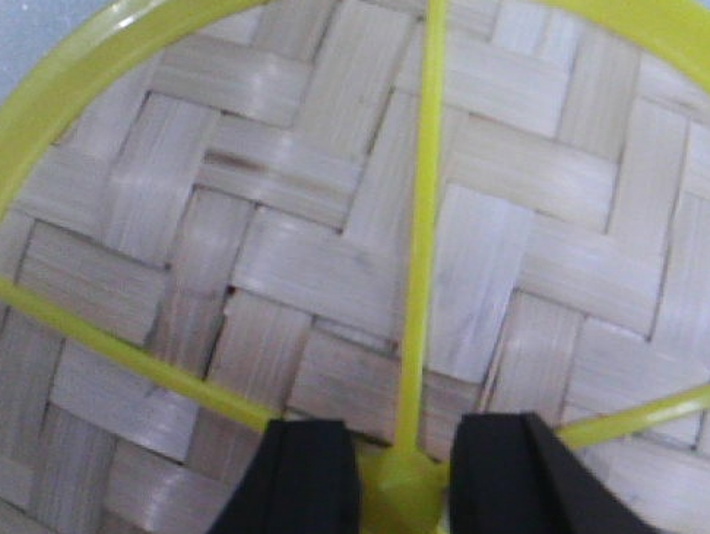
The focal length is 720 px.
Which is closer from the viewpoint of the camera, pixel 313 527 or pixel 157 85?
pixel 313 527

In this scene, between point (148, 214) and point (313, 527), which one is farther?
point (148, 214)

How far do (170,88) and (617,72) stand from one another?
8.9cm

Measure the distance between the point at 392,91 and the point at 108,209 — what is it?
0.061 metres

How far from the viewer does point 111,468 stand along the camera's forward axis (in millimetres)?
144

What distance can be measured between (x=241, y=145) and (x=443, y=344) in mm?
55

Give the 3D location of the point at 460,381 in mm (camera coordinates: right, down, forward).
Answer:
(20, 21, 132)

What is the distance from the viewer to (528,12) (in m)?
0.143

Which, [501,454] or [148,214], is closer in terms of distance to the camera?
[501,454]

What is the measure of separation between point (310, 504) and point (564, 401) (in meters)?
0.061

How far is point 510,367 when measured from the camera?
0.132m

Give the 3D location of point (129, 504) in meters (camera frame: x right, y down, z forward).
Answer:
(-0.044, 0.046, 0.144)

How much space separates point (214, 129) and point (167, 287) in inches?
1.27

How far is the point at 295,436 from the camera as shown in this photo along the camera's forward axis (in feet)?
0.346

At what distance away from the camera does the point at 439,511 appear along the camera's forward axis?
128 mm

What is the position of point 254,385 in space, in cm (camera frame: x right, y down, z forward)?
(-1.9, 2.2, 13.6)

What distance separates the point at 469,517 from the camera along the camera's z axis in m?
0.099

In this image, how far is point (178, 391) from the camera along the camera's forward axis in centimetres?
13.9

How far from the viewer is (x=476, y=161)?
5.41 inches

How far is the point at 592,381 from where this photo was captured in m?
0.133

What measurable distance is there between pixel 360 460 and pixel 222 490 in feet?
0.094
